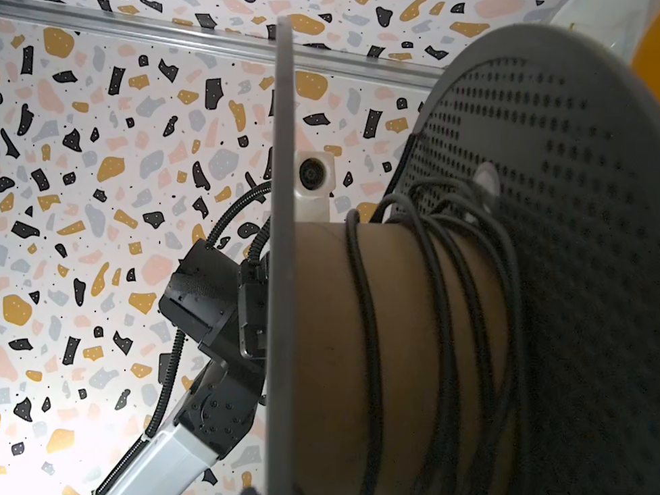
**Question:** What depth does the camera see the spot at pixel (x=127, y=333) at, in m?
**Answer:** 0.835 m

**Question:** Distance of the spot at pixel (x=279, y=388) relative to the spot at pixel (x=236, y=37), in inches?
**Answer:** 34.2 in

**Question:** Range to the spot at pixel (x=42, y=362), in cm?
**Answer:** 82.0 cm

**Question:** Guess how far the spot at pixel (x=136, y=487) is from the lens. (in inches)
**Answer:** 16.0 in

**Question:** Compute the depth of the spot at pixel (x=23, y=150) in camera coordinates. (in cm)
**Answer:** 83.3 cm

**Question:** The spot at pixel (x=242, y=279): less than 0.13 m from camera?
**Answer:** No

